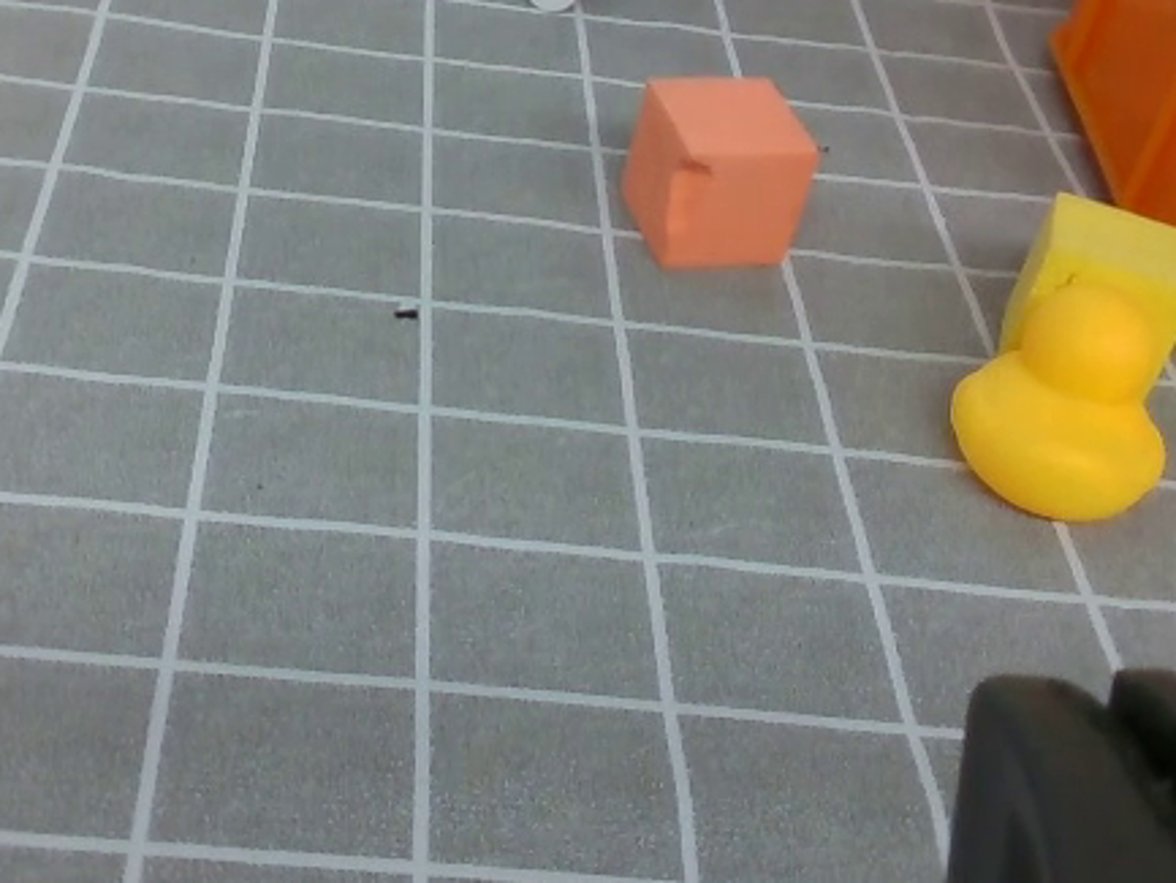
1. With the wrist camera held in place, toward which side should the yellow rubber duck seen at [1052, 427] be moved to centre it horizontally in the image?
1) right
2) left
2) left
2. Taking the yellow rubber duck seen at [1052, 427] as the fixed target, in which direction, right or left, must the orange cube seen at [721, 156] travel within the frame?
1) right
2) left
1) right
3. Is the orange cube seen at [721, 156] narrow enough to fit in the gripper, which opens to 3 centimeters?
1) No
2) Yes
1) No
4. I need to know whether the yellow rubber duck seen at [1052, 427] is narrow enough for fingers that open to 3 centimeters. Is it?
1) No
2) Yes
1) No
